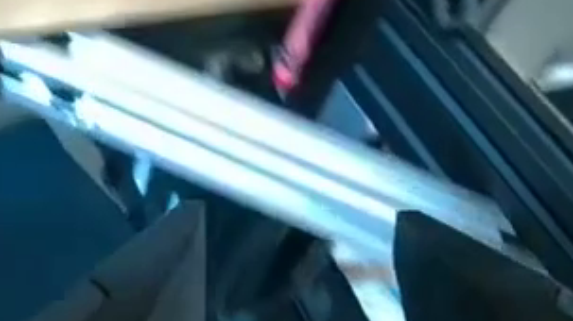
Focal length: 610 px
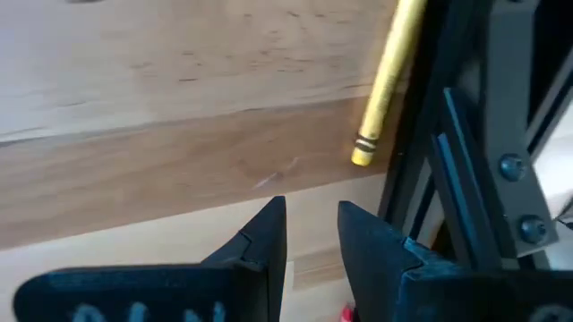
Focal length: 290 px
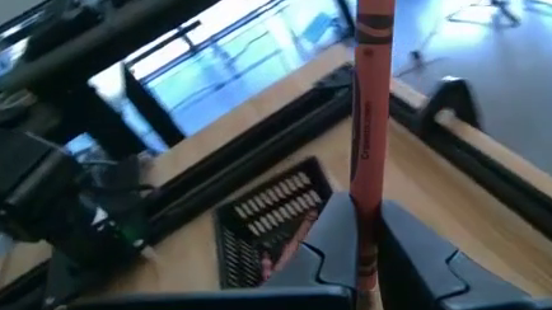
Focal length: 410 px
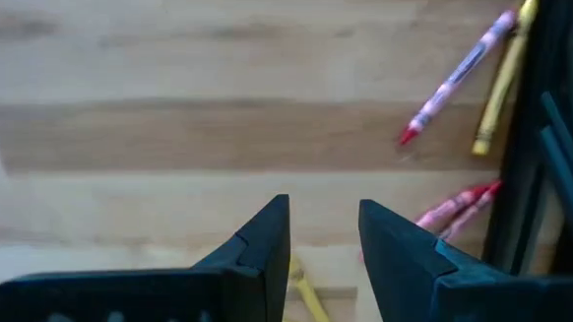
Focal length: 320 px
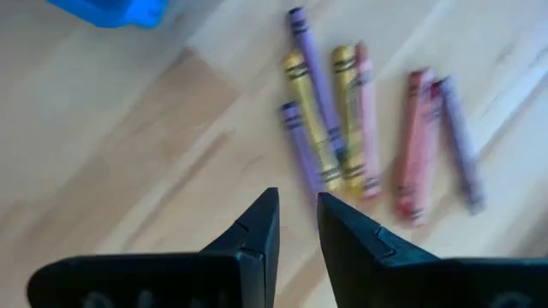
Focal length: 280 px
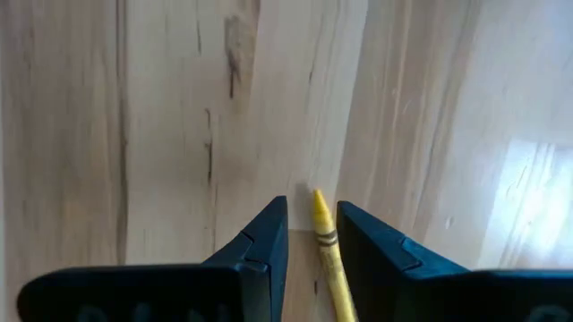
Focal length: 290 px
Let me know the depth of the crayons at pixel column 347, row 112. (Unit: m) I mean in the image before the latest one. Around 0.159 metres
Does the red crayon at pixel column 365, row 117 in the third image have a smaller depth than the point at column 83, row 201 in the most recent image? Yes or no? Yes
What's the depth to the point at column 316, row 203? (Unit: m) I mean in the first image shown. Around 0.171 metres
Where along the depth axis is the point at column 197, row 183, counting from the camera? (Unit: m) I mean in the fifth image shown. Around 0.155 metres
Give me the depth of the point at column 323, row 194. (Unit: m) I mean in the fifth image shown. Around 0.101 metres
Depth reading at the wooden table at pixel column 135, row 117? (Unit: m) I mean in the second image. Around 0.096 metres
